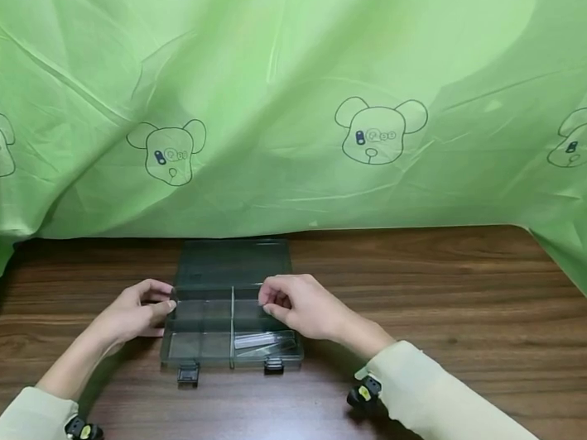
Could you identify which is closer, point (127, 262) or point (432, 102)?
point (432, 102)

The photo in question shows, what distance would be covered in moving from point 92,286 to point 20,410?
28.8cm

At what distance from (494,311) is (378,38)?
491mm

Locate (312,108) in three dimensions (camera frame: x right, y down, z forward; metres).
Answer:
(0.024, -0.167, 0.524)

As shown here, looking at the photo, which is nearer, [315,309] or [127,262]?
[315,309]

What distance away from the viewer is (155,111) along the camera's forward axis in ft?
1.561

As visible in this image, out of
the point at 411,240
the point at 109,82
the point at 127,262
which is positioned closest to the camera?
the point at 109,82

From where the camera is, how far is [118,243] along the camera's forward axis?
0.711 metres

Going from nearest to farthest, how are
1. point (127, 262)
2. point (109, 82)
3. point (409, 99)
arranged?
point (109, 82) < point (409, 99) < point (127, 262)

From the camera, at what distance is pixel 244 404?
1.679 feet

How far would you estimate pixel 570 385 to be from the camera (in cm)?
57.4

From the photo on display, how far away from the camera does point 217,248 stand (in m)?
0.715

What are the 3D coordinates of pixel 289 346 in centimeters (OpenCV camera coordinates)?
(-0.8, 20.4, 57.2)

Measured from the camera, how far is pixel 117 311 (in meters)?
0.484

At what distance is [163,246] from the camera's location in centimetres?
70.7

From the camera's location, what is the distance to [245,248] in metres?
0.719

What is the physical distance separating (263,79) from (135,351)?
45.8 centimetres

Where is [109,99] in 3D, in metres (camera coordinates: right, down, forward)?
(-0.222, -0.162, 0.437)

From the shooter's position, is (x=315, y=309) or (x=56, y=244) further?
(x=56, y=244)

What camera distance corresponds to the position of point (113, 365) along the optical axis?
1.746 ft

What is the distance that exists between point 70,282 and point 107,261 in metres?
0.073

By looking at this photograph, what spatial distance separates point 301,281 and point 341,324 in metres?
0.078

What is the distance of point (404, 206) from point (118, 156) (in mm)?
478
